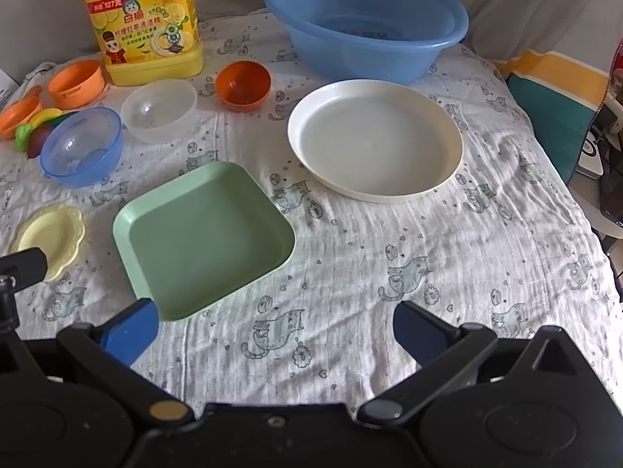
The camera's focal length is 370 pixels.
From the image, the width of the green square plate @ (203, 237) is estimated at 0.144 meters.
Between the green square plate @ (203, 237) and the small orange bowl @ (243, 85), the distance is 0.211 meters.
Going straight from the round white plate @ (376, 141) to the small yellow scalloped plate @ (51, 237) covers 0.363 meters.
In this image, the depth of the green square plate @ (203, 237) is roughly 0.322 meters.
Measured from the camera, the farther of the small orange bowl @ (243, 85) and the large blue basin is the large blue basin.
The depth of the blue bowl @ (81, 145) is 0.402 meters.
